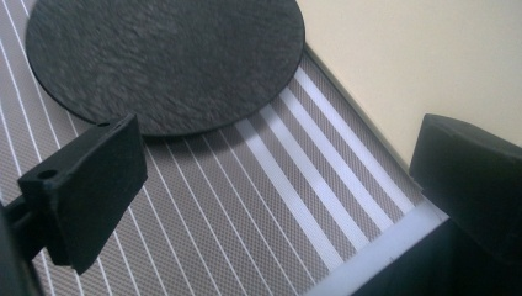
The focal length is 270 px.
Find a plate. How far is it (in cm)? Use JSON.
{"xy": [166, 63], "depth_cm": 20.7}
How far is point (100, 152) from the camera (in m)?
0.06
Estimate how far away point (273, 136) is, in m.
0.20
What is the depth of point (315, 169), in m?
0.19
